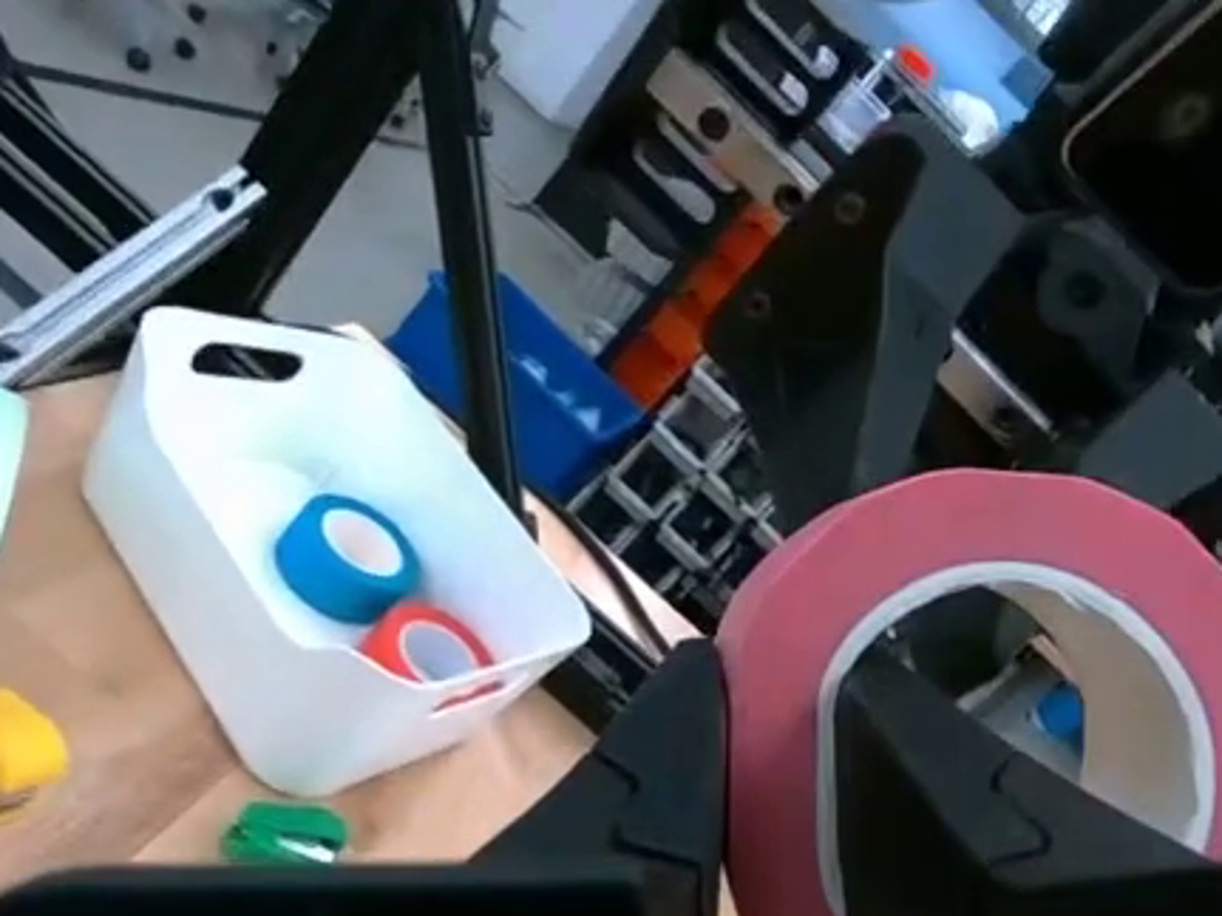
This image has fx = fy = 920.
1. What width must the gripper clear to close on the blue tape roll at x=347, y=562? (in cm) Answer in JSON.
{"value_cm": 6.1}
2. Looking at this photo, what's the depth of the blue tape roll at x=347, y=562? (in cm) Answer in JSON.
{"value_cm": 41.4}
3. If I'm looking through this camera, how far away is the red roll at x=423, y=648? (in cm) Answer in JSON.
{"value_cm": 40.1}
